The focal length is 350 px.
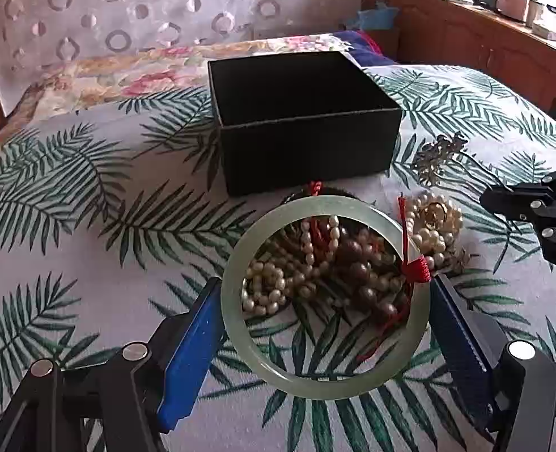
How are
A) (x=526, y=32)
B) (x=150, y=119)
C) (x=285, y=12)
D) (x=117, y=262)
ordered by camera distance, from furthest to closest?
(x=285, y=12), (x=526, y=32), (x=150, y=119), (x=117, y=262)

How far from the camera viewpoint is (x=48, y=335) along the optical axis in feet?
0.546

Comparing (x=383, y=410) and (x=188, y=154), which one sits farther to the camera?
(x=188, y=154)

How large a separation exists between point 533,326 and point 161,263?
0.229 m

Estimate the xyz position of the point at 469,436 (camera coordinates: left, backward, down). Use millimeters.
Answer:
(-86, -127, 105)

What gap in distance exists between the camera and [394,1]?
163.8cm

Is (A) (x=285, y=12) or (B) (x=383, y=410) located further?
(A) (x=285, y=12)

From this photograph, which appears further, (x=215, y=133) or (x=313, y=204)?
(x=215, y=133)

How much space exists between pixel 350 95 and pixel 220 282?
0.226 metres

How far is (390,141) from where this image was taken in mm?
237

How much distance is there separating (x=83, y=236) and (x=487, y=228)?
0.945ft

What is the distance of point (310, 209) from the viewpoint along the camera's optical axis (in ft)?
0.389

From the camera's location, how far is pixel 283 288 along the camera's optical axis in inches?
7.16

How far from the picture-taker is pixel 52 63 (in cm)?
160.9

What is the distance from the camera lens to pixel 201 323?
9.8 centimetres

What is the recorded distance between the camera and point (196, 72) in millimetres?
1120

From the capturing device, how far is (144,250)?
212mm

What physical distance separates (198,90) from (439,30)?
5.234 feet

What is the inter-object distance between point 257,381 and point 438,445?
0.299 ft

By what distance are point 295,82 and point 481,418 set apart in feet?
1.013

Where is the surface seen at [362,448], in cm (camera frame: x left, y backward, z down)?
(-3.3, -13.1, 10.1)

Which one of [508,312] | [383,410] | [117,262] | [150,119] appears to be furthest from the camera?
[150,119]

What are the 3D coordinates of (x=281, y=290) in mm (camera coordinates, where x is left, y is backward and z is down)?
(-1, -182, 34)
